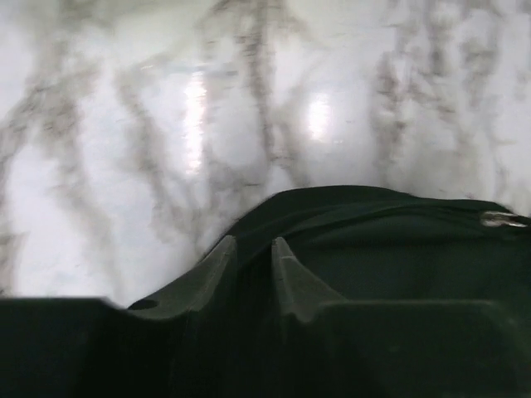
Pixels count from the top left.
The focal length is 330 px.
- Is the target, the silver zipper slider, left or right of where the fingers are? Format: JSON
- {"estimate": "right"}
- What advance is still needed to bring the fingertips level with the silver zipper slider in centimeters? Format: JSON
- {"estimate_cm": 9.8}
